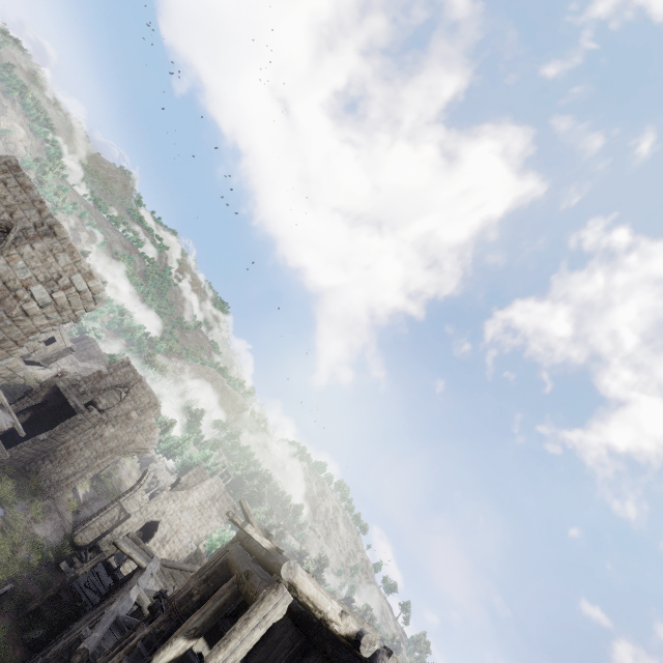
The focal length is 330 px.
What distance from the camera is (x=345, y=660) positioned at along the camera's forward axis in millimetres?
6215

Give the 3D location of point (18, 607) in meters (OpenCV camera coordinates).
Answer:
(-16.48, 14.52, 17.44)

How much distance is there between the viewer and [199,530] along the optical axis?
101 ft

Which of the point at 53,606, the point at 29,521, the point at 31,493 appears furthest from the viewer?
the point at 31,493

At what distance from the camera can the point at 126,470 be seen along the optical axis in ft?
186

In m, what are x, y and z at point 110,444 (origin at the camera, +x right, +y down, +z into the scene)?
(-20.44, 10.48, 30.64)

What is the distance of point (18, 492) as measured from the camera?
79.5 ft

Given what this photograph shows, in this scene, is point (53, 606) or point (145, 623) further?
point (53, 606)

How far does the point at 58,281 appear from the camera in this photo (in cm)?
1196

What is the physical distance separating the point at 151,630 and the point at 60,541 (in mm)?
25060

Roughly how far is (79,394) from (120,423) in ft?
14.5

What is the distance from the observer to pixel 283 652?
7836 millimetres

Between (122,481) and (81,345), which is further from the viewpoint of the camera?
(81,345)

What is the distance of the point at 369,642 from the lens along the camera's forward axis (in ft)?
19.0

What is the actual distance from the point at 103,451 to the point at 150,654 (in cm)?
2809

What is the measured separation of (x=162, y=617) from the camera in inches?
328

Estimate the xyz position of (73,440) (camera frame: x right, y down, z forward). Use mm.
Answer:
(-22867, 9669, 29328)

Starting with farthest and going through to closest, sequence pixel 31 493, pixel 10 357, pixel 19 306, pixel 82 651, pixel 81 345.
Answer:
pixel 81 345, pixel 31 493, pixel 10 357, pixel 19 306, pixel 82 651

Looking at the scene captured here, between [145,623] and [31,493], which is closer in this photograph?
[145,623]

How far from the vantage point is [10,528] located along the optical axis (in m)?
20.8

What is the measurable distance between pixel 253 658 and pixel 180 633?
299 cm

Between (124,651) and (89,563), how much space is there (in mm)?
14957

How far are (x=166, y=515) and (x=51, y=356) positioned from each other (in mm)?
20038
